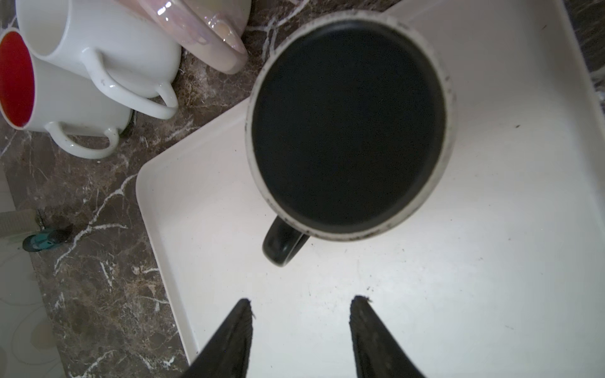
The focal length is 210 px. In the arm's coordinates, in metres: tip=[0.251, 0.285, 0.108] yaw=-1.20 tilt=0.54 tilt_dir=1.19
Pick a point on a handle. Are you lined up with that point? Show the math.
Handle: pixel (283, 243)
Where the gripper would land: (343, 238)
Error right in the image ≈ -0.015 m
Error up in the image ≈ 0.021 m (measured in the arm's xy plane; from this camera angle, the point appears below the landing spot)
Image right, in the arm's axes = (cos(yaw), sin(yaw)) = (cos(-1.20), sin(-1.20)) = (0.362, -0.932)
Image up, in the arm's axes = (-sin(yaw), cos(yaw)) = (0.932, 0.362)
Move = error right × image right + error up × image up = -0.015 × (0.362, -0.932) + 0.021 × (0.932, 0.362) = (0.014, 0.022) m
Target = tip + move = (0.251, 0.285) + (0.014, 0.022) = (0.265, 0.307) m
Length of the move = √(0.014² + 0.022²) = 0.026 m
Lined up (within 0.02 m)? 0.026 ≥ 0.02, so no
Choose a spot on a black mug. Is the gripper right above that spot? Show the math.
Black mug: pixel (348, 126)
Where the gripper would land: (343, 238)
Error right in the image ≈ 0.020 m
Error up in the image ≈ 0.073 m
Image right, in the arm's axes = (cos(yaw), sin(yaw)) = (cos(-1.20), sin(-1.20)) = (0.362, -0.932)
Image up, in the arm's axes = (-sin(yaw), cos(yaw)) = (0.932, 0.362)
Move = error right × image right + error up × image up = 0.020 × (0.362, -0.932) + 0.073 × (0.932, 0.362) = (0.075, 0.008) m
Target = tip + move = (0.251, 0.285) + (0.075, 0.008) = (0.326, 0.293) m
Length of the move = √(0.075² + 0.008²) = 0.075 m
Lined up (within 0.02 m)? 0.075 ≥ 0.02, so no
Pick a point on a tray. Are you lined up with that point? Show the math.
Tray: pixel (491, 261)
Where the gripper would land: (343, 238)
Error right in the image ≈ 0.101 m
Error up in the image ≈ -0.004 m
Image right, in the arm's axes = (cos(yaw), sin(yaw)) = (cos(-1.20), sin(-1.20)) = (0.362, -0.932)
Image up, in the arm's axes = (-sin(yaw), cos(yaw)) = (0.932, 0.362)
Move = error right × image right + error up × image up = 0.101 × (0.362, -0.932) + (-0.004) × (0.932, 0.362) = (0.033, -0.096) m
Target = tip + move = (0.251, 0.285) + (0.033, -0.096) = (0.284, 0.189) m
Length of the move = √(0.033² + (-0.096)²) = 0.102 m
Lined up (within 0.02 m)? 0.102 ≥ 0.02, so no
